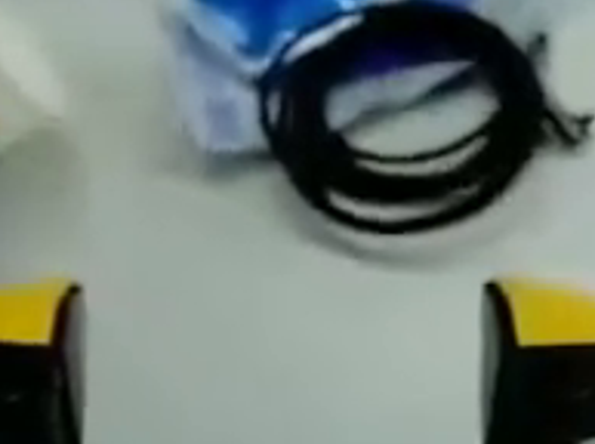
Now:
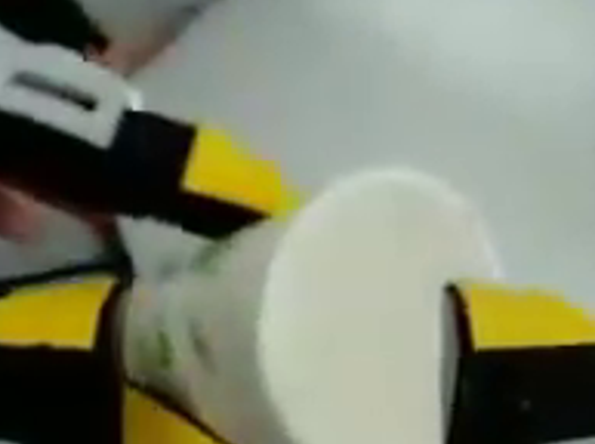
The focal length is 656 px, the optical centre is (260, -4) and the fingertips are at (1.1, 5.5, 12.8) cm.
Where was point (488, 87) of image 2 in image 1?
[73, 61]
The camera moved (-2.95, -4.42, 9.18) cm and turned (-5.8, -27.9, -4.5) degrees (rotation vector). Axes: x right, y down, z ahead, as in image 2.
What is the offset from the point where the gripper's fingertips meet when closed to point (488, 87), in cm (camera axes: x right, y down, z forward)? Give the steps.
Same point in image 1: (73, 61)
Lens distortion: large, but it has little effect on this depth
Corrected for the turn = (73, 61) rotated by (5.8, 27.9, 4.5) degrees = (398, -9)
Shift in y = -9 - 87 = -96 px
Pixels from centre = -9 - (-4) = -5 px
Depth = (focal length × move down - pixels from centre × move ahead) / shift = (656 × (-4.42) - (-5) × 9.18) / (-96) = (-2899.52 - (-45.9)) / (-96) = -2853.62 / (-96) = 29.7 cm
Right of the camera ≈ 10.9 cm
Down from the camera ≈ 4.4 cm
Offset = (right, down, depth) - fingertips = (10.9, 4.4, 29.7) - (1.1, 5.5, 12.8) = (9.8, -1.1, 16.9) cm
Would the fingertips close on that exact spot? no
